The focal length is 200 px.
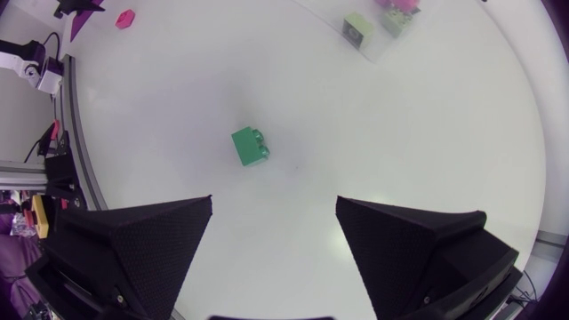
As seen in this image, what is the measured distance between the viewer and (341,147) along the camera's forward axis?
0.647 feet

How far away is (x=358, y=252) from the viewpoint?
7.9cm

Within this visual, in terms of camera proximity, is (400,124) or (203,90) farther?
(203,90)

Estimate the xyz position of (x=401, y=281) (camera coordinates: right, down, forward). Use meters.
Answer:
(0.041, 0.043, 0.046)

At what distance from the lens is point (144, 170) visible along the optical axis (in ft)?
0.72

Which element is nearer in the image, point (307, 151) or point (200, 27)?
point (307, 151)

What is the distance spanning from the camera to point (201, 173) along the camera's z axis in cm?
21.1

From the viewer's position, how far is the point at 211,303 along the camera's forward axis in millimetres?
196

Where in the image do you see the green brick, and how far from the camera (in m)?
(249,145), 0.178 m

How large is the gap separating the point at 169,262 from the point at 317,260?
17.1 cm

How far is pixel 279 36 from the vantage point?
0.709ft

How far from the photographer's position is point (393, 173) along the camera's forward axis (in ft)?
0.62

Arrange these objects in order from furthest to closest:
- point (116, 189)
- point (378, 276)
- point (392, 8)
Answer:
point (116, 189) > point (392, 8) > point (378, 276)

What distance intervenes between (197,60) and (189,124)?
8.5cm

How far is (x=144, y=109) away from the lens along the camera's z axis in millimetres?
229

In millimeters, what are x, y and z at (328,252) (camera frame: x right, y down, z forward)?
(55, 108, 189)

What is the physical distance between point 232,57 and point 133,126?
0.543 feet

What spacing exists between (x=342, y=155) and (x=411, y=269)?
6.24 inches
